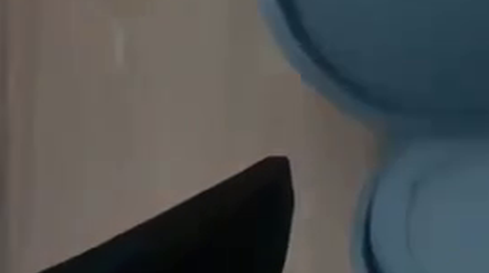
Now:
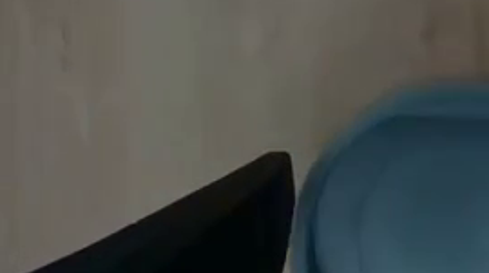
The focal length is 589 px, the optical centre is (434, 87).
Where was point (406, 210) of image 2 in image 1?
[390, 157]
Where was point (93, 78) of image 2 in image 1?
[124, 7]
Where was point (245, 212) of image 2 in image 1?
on the gripper
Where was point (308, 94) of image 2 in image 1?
hidden
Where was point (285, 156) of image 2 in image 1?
on the gripper
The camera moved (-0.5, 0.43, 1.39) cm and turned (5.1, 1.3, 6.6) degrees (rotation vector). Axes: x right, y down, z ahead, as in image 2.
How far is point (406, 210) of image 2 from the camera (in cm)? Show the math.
In image 1: (390, 157)
Lens distortion: small
Corrected for the turn = (390, 157) rotated by (-5.1, -1.3, -6.6) degrees = (387, 216)
Parallax in x = 387 − 406 = -19 px
Pixels from centre = 387 − 434 = -47 px
Depth = (focal length × move right − pixels from centre × move ahead) / parallax = (589 × (-0.5) − (-47) × 1.39) / (-19) = (-294.5 − (-65.33)) / (-19) = -229.17 / (-19) = 12.1 cm
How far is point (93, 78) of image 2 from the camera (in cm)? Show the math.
In image 1: (124, 7)
Lens distortion: small
Corrected for the turn = (124, 7) rotated by (-5.1, -1.3, -6.6) degrees = (104, 96)
Parallax in y = 96 − 78 = 18 px
Pixels from centre = 96 − 87 = 9 px
Depth = (focal length × move down − pixels from centre × move ahead) / parallax = (589 × 0.43 − 9 × 1.39) / 18 = (253.27 − 12.51) / 18 = 240.76 / 18 = 13.4 cm
